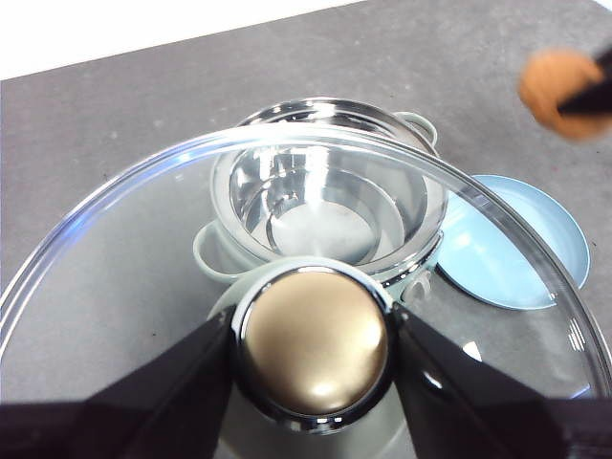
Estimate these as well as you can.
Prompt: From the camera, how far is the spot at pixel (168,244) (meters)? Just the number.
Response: 0.543

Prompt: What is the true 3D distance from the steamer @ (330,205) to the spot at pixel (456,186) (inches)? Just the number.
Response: 10.4

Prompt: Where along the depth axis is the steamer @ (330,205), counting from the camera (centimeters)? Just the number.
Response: 46.3

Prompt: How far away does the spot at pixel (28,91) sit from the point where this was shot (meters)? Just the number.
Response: 0.710

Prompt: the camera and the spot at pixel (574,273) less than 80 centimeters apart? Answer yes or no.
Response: Yes

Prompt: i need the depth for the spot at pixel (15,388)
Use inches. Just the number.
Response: 17.0

